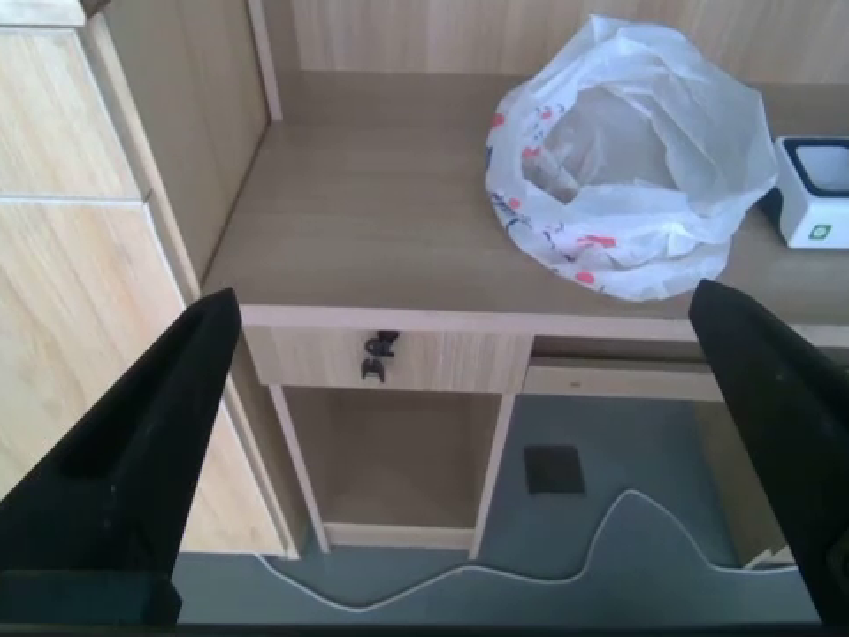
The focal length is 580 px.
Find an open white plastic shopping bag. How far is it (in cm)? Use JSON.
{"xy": [632, 151], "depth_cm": 67.4}
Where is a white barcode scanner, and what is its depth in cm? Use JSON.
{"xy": [837, 190], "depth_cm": 57.3}
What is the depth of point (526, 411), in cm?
122.2
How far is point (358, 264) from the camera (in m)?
0.567
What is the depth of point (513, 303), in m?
0.537
